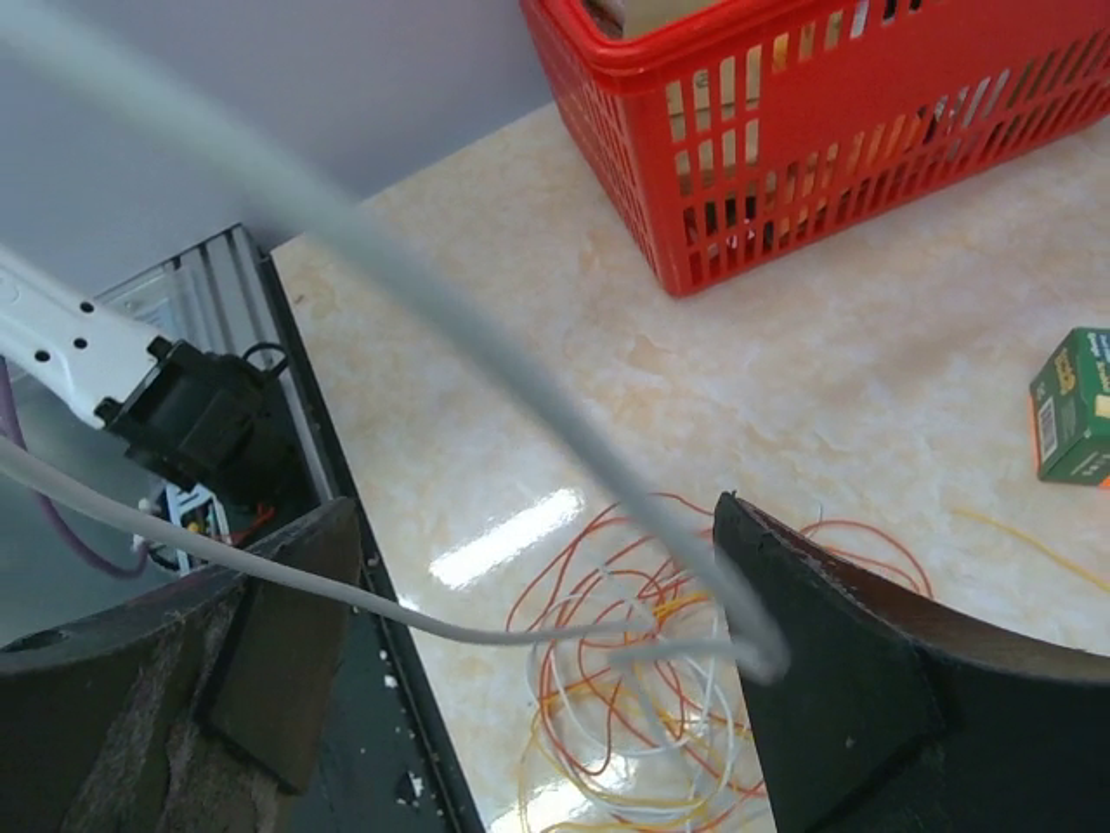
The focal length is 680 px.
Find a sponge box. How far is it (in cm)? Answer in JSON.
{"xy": [1069, 391], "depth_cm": 38.6}
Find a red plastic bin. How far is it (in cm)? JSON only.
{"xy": [746, 131], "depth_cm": 40.0}
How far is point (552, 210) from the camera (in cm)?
61.6
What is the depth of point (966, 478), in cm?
42.5
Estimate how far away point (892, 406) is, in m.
0.458
